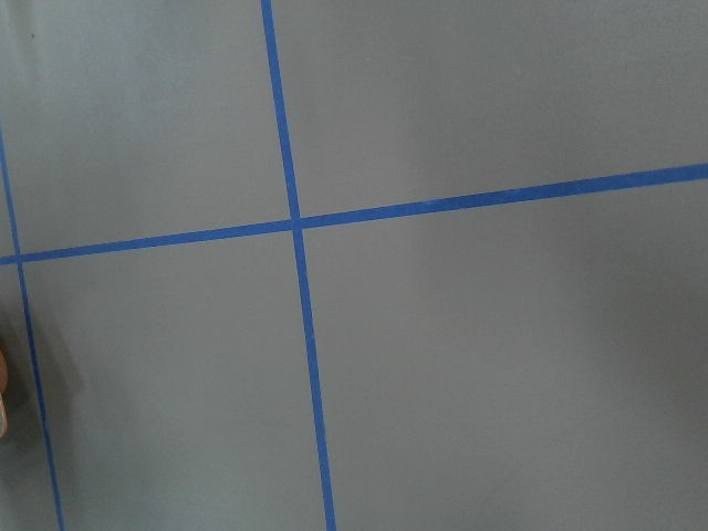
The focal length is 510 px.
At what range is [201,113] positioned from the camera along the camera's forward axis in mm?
491

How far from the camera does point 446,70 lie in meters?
0.39

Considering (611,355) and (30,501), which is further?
(30,501)

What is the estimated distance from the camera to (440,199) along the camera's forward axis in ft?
1.33

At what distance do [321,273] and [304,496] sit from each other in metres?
0.22

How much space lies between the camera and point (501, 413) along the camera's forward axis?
1.329 feet

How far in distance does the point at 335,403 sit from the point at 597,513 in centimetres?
22.6

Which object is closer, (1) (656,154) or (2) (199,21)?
(1) (656,154)

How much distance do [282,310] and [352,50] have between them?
0.24 meters

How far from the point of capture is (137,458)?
581mm

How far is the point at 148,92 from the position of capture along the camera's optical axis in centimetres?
51.5

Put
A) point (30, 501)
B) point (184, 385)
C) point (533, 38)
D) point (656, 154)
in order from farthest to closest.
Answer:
point (30, 501), point (184, 385), point (533, 38), point (656, 154)

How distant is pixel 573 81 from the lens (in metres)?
0.36

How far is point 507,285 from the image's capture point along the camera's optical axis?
39.3cm

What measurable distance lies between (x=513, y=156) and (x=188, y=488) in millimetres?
474

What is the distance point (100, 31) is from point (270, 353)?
0.38 metres

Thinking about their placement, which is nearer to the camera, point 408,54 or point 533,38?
point 533,38

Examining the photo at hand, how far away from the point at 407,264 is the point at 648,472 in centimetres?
23.2

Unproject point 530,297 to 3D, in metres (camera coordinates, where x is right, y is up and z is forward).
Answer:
(0.133, -0.025, 0.387)

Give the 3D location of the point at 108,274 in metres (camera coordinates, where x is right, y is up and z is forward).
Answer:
(-0.273, -0.012, 0.567)

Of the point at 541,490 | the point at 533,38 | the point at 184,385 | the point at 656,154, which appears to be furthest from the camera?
the point at 184,385

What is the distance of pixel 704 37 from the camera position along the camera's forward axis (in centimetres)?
32.5

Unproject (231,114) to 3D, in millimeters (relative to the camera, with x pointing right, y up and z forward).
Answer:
(-115, 140, 477)
